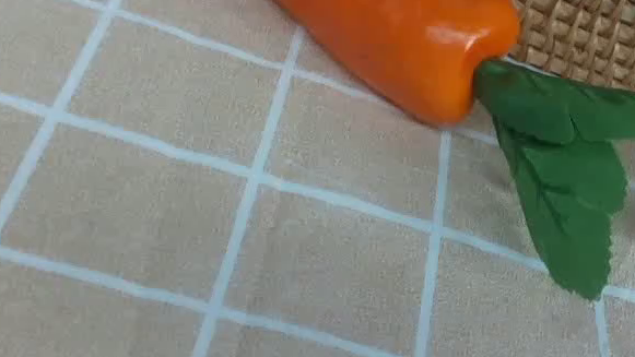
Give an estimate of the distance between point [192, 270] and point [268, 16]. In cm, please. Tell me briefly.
A string stretched from point [192, 270] to point [268, 16] would measure 9.6cm.
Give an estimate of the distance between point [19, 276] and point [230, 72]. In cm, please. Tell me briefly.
A string stretched from point [19, 276] to point [230, 72] would measure 8.6cm.
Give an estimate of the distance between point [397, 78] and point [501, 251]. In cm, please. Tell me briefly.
A string stretched from point [397, 78] to point [501, 251] would measure 5.7cm.
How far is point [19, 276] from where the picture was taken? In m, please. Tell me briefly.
Point [19, 276] is at a depth of 0.225m.
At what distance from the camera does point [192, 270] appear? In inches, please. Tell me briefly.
Measured from the camera, point [192, 270] is 9.4in away.
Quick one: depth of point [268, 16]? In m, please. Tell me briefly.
The estimated depth of point [268, 16] from the camera is 0.303m.
